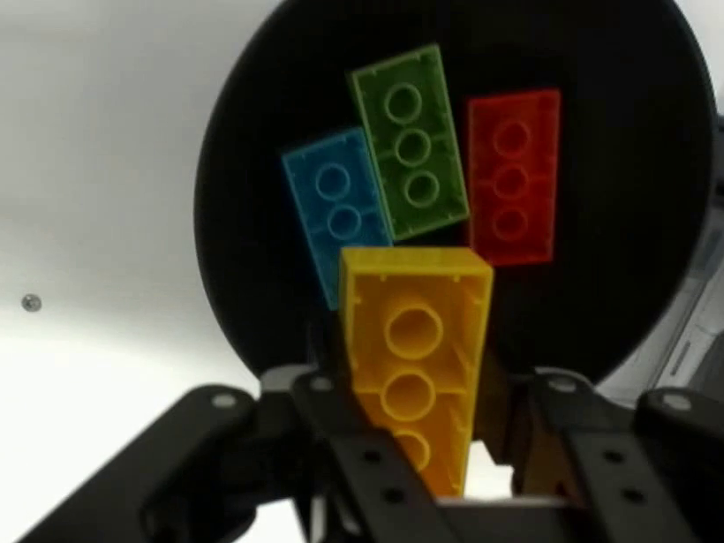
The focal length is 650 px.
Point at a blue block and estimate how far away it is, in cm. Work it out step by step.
Location: (334, 191)
Edges: (303, 231), (380, 206)
Apparent size = √((380 - 303)² + (231 - 206)²) = 81 px
Physical size ≈ 2.9 cm
Distance = focal length · physical size / apparent size = 650 · 2.9 / 81 = 23.3 cm
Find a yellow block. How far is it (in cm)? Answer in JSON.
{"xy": [412, 304], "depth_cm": 14.9}
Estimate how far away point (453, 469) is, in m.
0.16
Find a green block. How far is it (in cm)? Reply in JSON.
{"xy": [412, 141], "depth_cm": 22.9}
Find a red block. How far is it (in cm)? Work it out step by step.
Location: (514, 176)
Edges: (512, 92), (512, 266)
Apparent size = 266 - 92 = 174 px
Physical size ≈ 6.1 cm
Distance = focal length · physical size / apparent size = 650 · 6.1 / 174 = 22.8 cm
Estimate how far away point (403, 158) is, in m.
0.23
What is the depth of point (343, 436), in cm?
10.1
